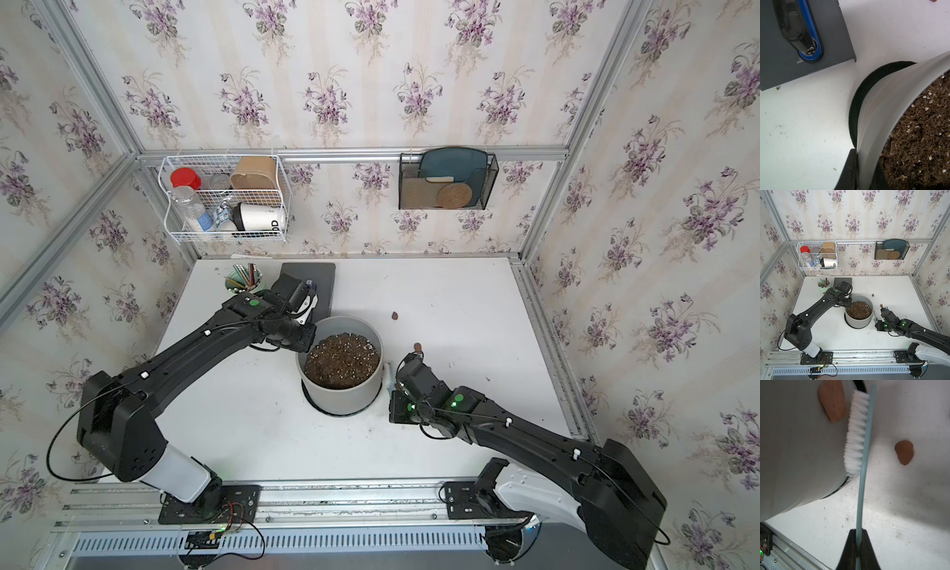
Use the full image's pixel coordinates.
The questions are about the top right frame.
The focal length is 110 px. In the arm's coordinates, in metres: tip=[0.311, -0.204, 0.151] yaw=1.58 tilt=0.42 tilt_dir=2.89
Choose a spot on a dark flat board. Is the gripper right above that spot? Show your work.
Dark flat board: pixel (762, 49)
Where the gripper would land: (863, 153)
Offset right in the image ~ -0.152 m
Offset up in the image ~ 0.112 m
Image right, in the arm's axes = (cos(yaw), sin(yaw)) = (cos(1.58), sin(1.58)) = (-0.009, 1.000)
Image up, in the arm's axes = (-sin(yaw), cos(yaw)) = (-1.000, -0.009)
Move = offset right * image right + offset up * image up = -0.152 * (-0.009, 1.000) + 0.112 * (-1.000, -0.009) = (-0.111, -0.153) m
New position = tip + move = (0.311, -0.204) + (-0.111, -0.153) = (0.200, -0.357) m
Length of the move = sqrt((-0.111)**2 + (-0.153)**2) = 0.189 m
Lined up (within 0.02 m)? 0.189 >= 0.02, so no
